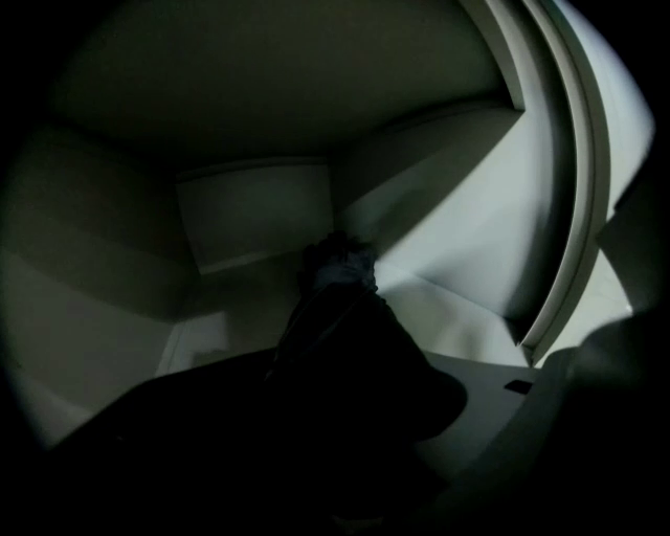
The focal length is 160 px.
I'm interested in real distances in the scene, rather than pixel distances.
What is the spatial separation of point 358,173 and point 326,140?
7.7 cm

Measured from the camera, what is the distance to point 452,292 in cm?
16.0

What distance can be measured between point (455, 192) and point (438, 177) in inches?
1.03

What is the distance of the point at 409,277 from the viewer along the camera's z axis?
20.9 centimetres

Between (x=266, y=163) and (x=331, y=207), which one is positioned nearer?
(x=266, y=163)

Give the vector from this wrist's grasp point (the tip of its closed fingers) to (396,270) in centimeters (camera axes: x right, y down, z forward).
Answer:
(8.8, -4.7, 12.1)

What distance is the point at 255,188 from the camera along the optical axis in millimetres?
280

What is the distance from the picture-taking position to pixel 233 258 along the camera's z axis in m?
0.303

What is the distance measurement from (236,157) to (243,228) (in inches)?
5.41

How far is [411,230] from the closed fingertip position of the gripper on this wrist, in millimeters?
161

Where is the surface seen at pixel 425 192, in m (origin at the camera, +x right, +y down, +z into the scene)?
(0.107, -0.086, 0.159)

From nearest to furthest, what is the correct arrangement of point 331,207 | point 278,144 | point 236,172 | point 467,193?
point 467,193 < point 278,144 < point 236,172 < point 331,207

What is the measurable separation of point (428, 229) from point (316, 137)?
205mm

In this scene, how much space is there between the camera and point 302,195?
1.072 feet

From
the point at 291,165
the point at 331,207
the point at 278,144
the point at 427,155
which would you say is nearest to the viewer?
the point at 427,155

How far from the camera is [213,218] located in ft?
0.850

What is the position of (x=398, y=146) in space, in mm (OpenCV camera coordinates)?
(83, -155, 166)

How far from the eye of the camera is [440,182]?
0.139 meters

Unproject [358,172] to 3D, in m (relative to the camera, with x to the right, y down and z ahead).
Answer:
(0.043, -0.162, 0.247)

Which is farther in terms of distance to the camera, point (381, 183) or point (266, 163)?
point (266, 163)

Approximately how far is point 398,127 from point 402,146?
0.025 metres

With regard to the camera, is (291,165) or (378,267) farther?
(291,165)

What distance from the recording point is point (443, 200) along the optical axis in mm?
144

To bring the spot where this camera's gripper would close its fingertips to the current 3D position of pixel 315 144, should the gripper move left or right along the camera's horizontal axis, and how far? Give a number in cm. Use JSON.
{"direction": "left", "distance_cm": 3.8}

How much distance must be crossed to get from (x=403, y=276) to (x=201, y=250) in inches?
14.71

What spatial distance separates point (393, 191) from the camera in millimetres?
199
